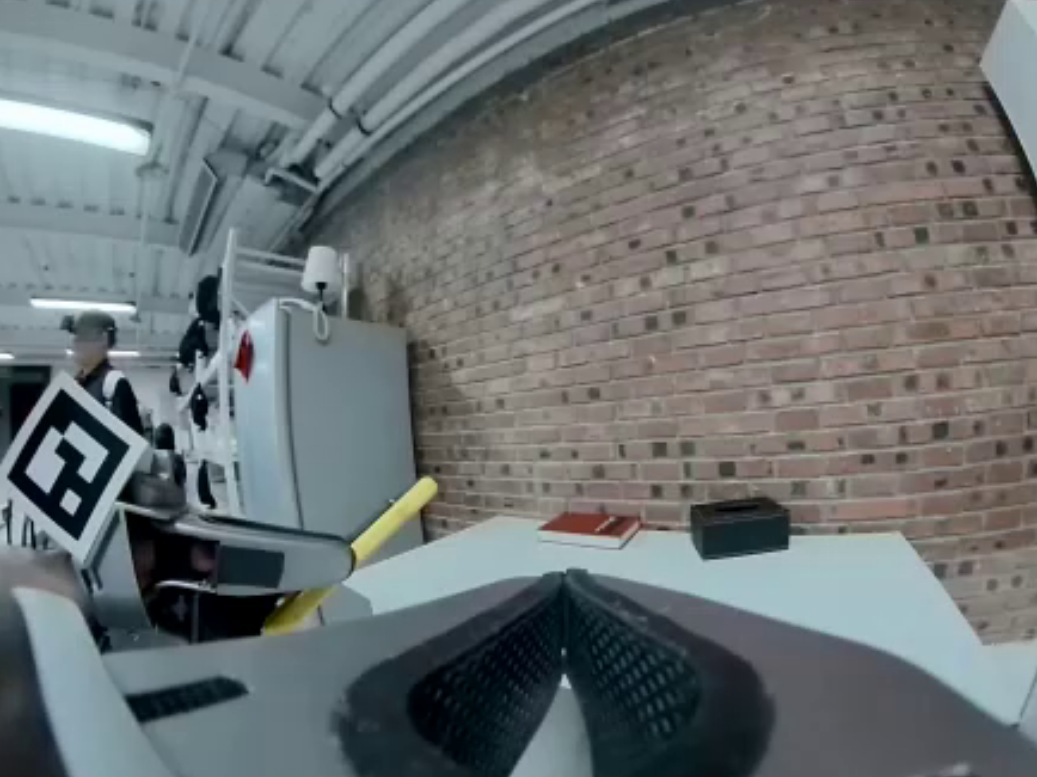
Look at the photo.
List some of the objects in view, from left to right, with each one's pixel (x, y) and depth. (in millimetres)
yellow tube: [287, 618], 153 mm
white refrigerator: [323, 429], 1017 mm
red book: [586, 529], 917 mm
black box: [763, 524], 700 mm

